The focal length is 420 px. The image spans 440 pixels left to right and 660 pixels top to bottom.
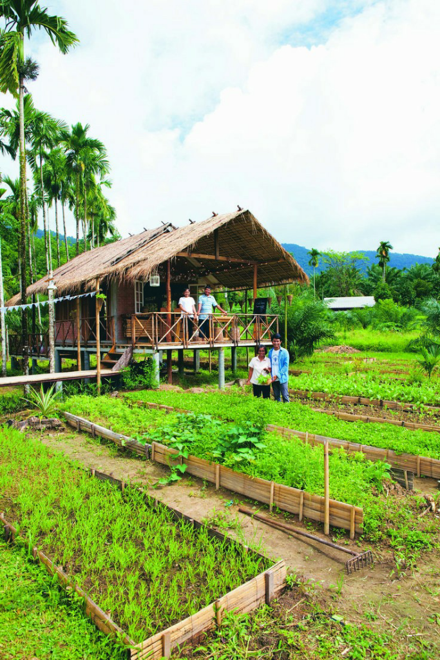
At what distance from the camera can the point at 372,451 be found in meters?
5.66

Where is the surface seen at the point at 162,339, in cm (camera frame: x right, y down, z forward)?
(-152, 24, 1108)

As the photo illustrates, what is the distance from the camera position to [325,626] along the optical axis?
9.29 ft

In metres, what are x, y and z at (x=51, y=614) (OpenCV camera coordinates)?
(-1.17, 1.97, 2.94)

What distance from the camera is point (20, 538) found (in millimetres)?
3789

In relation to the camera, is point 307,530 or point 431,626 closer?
point 431,626

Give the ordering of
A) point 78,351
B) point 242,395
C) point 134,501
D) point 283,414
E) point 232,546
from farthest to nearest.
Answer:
point 78,351
point 242,395
point 283,414
point 134,501
point 232,546

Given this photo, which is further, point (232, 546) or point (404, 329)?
point (404, 329)

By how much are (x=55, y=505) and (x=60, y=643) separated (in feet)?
6.64

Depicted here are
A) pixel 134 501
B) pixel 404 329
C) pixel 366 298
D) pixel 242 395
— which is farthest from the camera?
pixel 366 298

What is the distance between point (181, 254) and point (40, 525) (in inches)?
344

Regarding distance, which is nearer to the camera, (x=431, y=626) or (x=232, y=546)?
(x=431, y=626)

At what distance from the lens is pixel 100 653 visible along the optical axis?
263 cm

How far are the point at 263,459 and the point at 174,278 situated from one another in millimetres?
11422

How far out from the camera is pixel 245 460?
16.9 ft

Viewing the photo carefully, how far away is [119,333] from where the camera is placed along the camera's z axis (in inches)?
544

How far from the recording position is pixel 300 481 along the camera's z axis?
4688mm

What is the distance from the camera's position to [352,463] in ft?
16.8

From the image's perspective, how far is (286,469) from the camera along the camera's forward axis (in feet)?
16.1

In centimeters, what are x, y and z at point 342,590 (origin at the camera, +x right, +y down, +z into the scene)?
(93, 197, 321)

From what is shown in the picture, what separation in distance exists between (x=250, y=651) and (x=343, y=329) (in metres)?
28.6

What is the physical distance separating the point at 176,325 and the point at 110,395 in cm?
277

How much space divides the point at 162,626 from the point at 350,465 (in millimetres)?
3040
